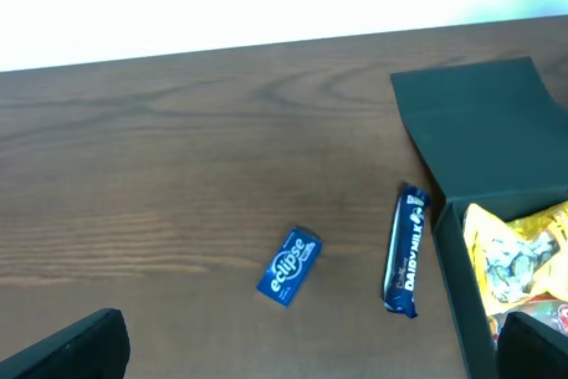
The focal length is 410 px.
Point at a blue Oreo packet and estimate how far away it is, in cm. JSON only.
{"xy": [290, 265], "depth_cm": 43.1}
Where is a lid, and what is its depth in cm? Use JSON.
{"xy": [502, 143], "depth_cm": 46.7}
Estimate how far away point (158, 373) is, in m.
0.41
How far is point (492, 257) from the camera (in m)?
0.39
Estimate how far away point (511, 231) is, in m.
0.40
